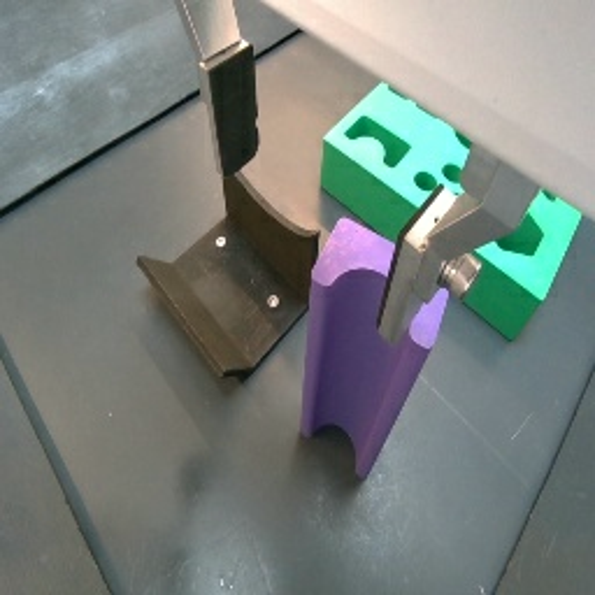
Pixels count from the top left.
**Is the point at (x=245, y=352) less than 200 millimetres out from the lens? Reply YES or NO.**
NO

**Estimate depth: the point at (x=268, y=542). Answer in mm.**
254 millimetres

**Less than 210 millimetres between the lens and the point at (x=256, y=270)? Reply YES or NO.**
NO

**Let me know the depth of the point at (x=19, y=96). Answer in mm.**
391 millimetres

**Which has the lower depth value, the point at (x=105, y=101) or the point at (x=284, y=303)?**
the point at (x=284, y=303)

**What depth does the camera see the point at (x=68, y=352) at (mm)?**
317 millimetres

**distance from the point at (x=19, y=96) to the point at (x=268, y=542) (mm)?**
428 millimetres

